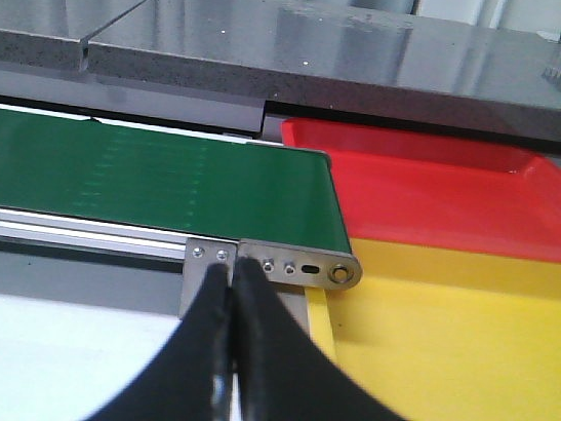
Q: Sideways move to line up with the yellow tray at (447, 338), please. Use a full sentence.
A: The side-to-side move that centers the gripper on the yellow tray at (447, 338) is 15.1 centimetres right.
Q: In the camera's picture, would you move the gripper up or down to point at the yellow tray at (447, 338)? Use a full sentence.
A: From the wrist cam's viewpoint, getting the tool on the yellow tray at (447, 338) means going down.
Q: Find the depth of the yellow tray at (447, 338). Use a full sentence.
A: The camera's distance to the yellow tray at (447, 338) comes out to 36.2 centimetres.
